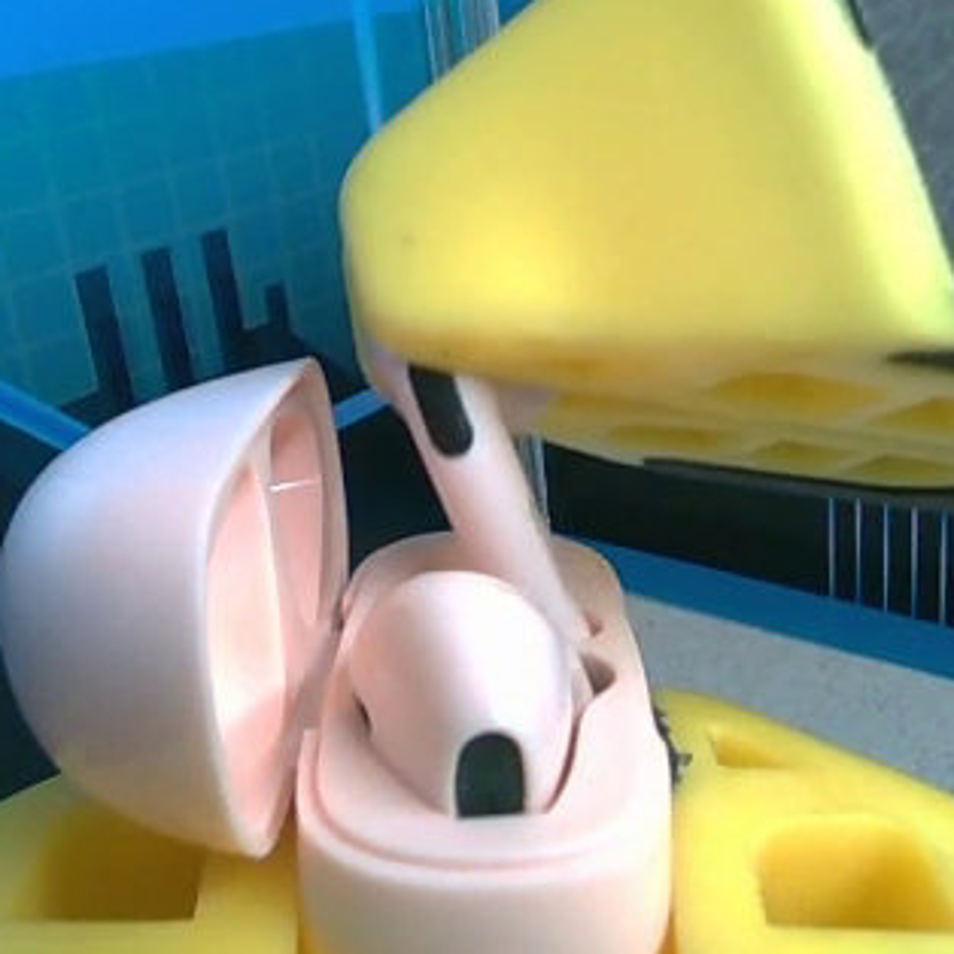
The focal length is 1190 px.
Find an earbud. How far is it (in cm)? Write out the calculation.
Position in the image: (469, 691)
Opposite edges: (467, 572), (467, 815)
Size in the image = 815 − 572 = 243 px
Actual size ≈ 1.2 cm
Depth = focal length × actual size / size in the image = 1190 × 1.2 / 243 = 5.9 cm
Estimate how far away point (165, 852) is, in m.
0.067
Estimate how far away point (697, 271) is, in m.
0.070
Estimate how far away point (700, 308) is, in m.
0.070
